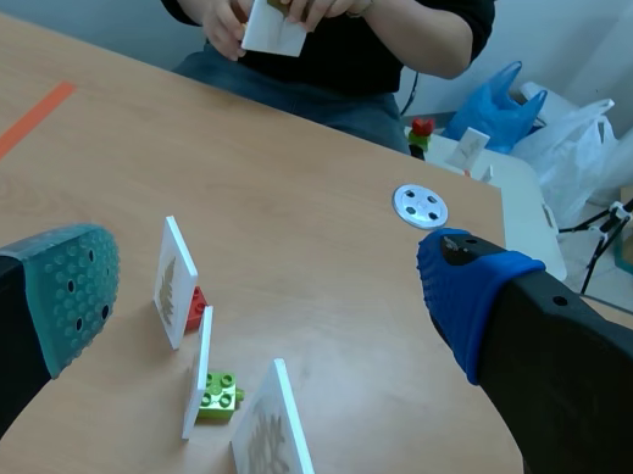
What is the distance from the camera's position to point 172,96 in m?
0.644

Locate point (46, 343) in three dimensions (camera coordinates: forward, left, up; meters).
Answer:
(0.102, 0.058, -0.023)

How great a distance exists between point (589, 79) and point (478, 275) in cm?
276.4

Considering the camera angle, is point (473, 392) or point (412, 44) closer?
point (473, 392)

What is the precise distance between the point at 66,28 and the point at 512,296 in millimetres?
1321

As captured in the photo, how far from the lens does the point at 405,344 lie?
0.493 metres

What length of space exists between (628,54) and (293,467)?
2.717m

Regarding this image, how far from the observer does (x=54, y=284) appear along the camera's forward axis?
103 millimetres

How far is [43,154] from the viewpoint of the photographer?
1.704ft

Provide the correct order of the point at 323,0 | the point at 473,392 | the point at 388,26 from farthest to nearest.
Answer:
the point at 388,26
the point at 323,0
the point at 473,392

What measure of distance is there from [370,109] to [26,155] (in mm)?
695

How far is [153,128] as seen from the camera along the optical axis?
23.42 inches

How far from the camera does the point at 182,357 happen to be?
419mm

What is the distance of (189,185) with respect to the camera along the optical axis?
1.806 ft

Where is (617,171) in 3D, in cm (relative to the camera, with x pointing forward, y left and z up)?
(228.1, -145.2, 31.8)

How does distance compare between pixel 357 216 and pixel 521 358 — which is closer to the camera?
pixel 521 358

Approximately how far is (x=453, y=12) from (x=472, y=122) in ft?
4.150

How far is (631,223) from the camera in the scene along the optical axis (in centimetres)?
213.2

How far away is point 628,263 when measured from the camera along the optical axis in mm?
2077

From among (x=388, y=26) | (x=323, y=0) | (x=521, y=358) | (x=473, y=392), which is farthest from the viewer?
(x=388, y=26)

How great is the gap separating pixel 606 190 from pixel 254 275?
2.401 metres

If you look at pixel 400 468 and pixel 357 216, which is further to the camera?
pixel 357 216

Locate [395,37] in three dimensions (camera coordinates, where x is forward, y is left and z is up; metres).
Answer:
(0.720, -0.120, 0.304)
